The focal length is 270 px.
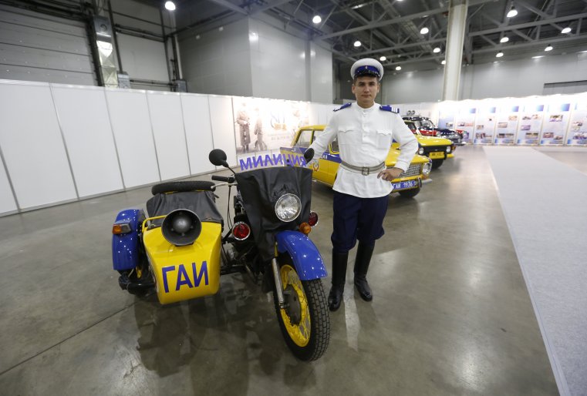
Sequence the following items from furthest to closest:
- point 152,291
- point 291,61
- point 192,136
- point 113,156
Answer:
1. point 291,61
2. point 192,136
3. point 113,156
4. point 152,291

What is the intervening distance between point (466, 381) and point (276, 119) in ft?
32.7

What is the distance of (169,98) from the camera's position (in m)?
6.96

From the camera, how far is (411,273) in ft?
8.82

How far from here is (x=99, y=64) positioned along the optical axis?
9.37 meters

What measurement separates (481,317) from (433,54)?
2219 cm

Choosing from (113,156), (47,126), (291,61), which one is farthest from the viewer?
(291,61)

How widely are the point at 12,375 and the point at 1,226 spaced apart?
413 centimetres

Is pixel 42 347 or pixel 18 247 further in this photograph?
pixel 18 247

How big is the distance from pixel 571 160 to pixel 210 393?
12336mm

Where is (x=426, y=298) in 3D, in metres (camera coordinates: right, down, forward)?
(1.15, 0.88, 2.31)

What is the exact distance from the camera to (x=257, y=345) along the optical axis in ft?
6.02

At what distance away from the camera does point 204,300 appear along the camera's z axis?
2338 mm

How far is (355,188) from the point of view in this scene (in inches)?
80.2

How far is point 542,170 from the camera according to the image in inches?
289

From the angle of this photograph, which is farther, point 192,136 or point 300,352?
point 192,136

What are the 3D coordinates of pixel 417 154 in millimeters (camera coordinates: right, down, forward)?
(2506, -879, 5348)

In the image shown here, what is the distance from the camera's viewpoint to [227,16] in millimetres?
11117

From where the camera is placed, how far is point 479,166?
326 inches

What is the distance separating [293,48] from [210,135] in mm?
7859

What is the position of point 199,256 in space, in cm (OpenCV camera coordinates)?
(-61, 38, 171)

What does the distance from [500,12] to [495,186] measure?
12.5 meters

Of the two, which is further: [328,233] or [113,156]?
[113,156]
